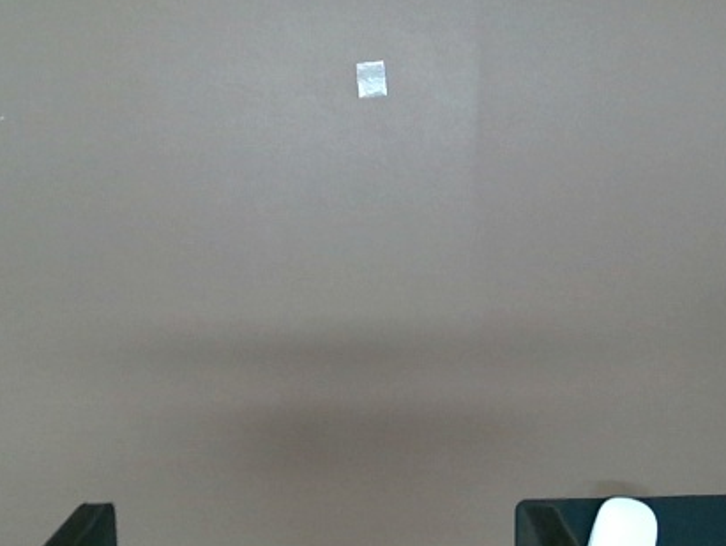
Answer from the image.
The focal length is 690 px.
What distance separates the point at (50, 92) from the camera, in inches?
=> 23.1 inches
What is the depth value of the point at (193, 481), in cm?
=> 63.4 centimeters
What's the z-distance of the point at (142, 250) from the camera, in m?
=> 0.605 meters
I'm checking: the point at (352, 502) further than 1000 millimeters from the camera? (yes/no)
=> No
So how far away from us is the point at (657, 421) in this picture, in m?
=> 0.624 meters
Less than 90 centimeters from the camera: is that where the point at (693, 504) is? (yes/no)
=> Yes
